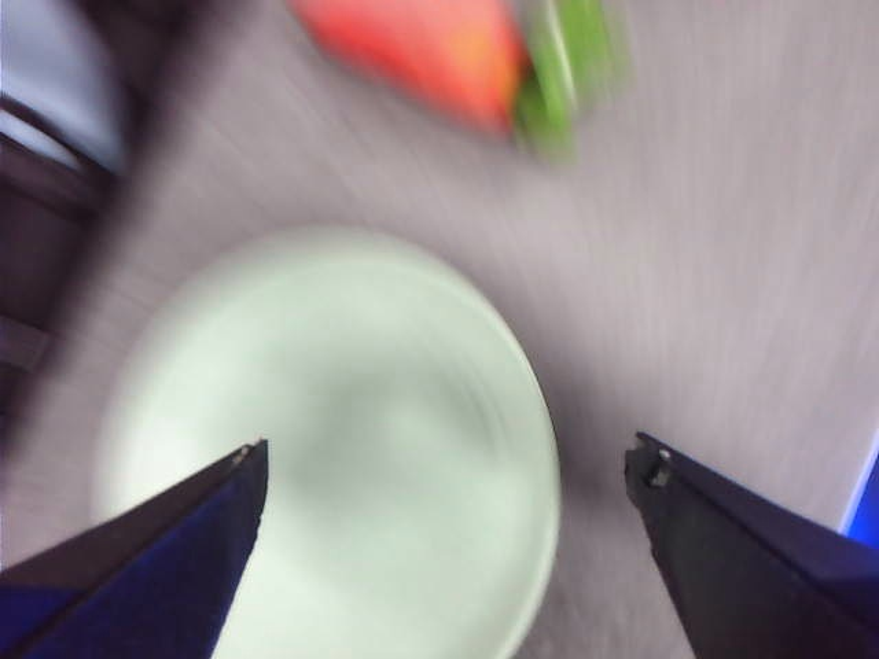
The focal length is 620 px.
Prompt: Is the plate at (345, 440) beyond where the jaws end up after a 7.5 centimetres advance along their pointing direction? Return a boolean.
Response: true

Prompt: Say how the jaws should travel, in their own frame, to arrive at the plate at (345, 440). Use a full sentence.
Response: Shift 4.8 centimetres to the left, 7.6 centimetres down and 13.7 centimetres forward.

